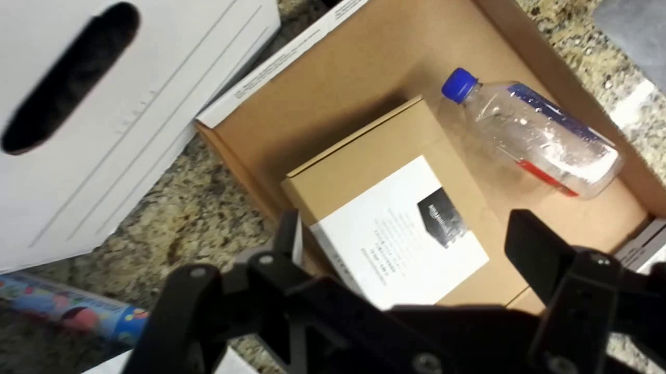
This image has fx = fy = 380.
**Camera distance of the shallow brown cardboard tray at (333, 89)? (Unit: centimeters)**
That's 40.9 cm.

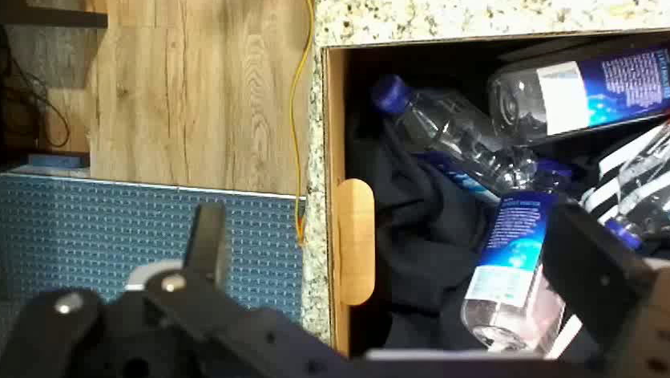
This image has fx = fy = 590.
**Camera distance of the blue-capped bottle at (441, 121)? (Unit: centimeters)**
That's 51.0 cm.

